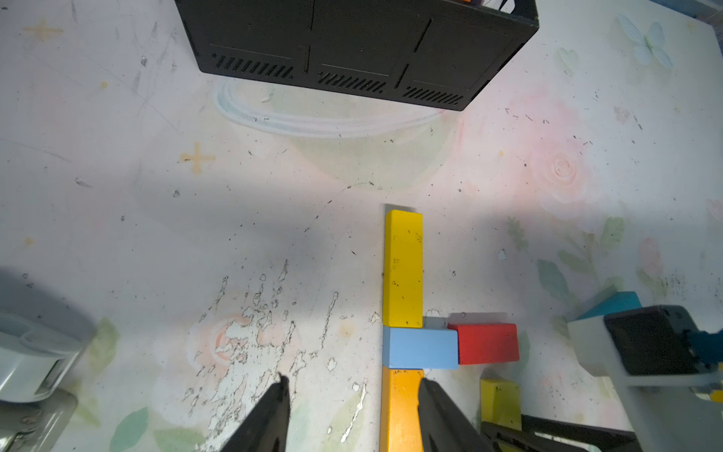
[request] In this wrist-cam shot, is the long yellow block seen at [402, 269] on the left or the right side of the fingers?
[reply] right
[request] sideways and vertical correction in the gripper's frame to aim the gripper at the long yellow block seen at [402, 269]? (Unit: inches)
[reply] 1.5 in right, 1.1 in down
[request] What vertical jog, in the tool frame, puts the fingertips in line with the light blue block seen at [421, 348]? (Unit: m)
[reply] 0.075 m down
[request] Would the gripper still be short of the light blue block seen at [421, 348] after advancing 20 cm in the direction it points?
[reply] no
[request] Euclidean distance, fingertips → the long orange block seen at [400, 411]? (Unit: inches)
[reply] 4.8 in
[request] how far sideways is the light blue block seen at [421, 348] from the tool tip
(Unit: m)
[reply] 0.052 m right
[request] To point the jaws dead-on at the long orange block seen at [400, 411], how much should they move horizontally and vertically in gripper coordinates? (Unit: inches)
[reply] 1.3 in right, 4.2 in down
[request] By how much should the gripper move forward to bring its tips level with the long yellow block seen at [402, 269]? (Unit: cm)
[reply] 11.1 cm
